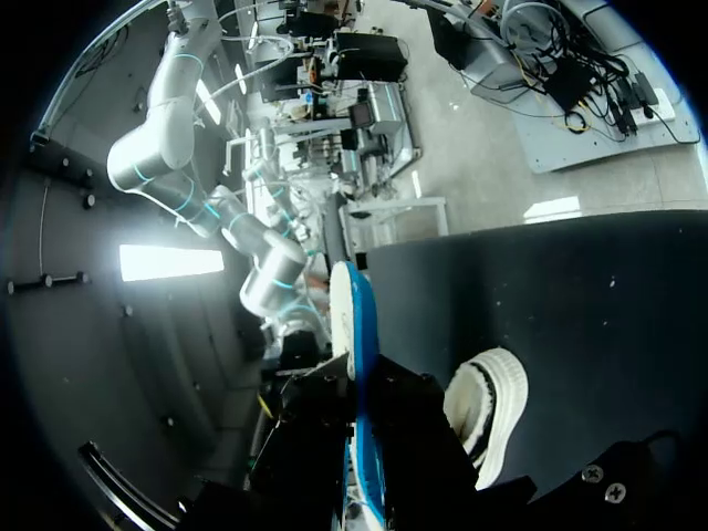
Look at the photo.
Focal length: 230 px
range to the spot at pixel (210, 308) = 12 feet
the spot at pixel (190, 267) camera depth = 7 feet
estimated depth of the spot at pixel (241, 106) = 13 feet
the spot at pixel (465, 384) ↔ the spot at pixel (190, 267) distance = 10 feet
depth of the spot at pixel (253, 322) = 16 feet
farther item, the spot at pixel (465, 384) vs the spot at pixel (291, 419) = the spot at pixel (465, 384)
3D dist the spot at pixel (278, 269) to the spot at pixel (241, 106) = 19 feet
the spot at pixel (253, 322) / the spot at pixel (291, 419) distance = 18 feet
